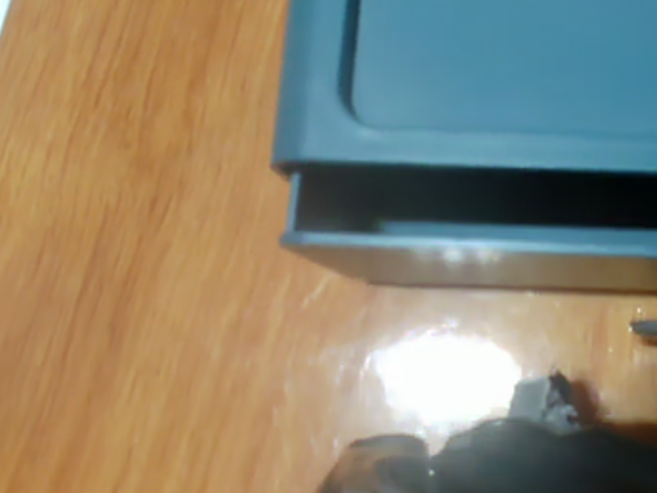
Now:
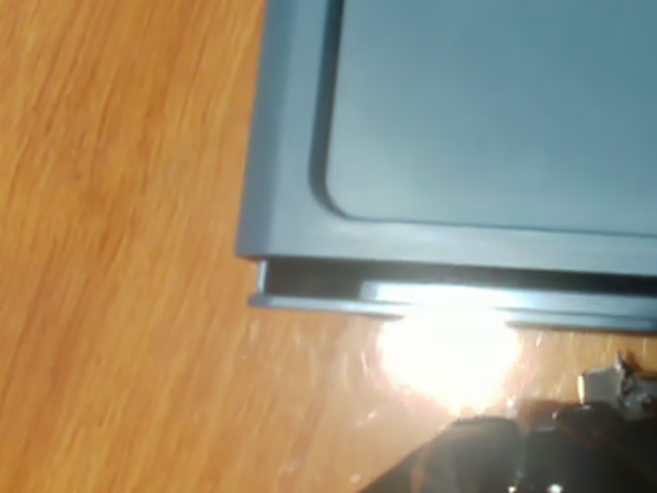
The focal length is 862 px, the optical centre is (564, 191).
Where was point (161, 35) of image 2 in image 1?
[199, 12]
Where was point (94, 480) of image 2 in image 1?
[154, 425]
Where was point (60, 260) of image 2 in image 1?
[113, 223]
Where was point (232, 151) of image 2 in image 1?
[270, 115]
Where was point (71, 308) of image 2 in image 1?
[126, 267]
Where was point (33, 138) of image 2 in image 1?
[84, 112]
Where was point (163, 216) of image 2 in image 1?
[208, 178]
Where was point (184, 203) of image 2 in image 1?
[227, 165]
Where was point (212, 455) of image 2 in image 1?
[265, 397]
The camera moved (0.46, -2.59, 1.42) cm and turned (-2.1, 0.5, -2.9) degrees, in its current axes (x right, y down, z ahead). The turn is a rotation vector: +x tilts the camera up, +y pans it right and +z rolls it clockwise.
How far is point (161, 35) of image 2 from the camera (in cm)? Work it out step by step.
Same point in image 1: (199, 12)
Lens distortion: small
With the camera's turn undone = (199, 12) rotated by (2.1, -0.5, 2.9) degrees = (197, -41)
Parallax in y = -41 - 35 = -76 px
Pixels from centre = -41 - 191 = -232 px
Depth = (focal length · move down - pixels from centre · move ahead) / parallax = (862 · (-2.59) - (-232) · 1.42) / (-76) = (-2232.58 - (-329.44)) / (-76) = -1903.14 / (-76) = 25.0 cm
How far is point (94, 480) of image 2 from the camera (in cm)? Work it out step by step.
Same point in image 1: (154, 425)
Lens distortion: small
With the camera's turn undone = (154, 425) rotated by (2.1, -0.5, 2.9) degrees = (138, 371)
Parallax in y = 371 - 480 = -109 px
Pixels from centre = 371 - 191 = 180 px
Depth = (focal length · move down - pixels from centre · move ahead) / parallax = (862 · (-2.59) - 180 · 1.42) / (-109) = (-2232.58 - 255.6) / (-109) = -2488.18 / (-109) = 22.8 cm
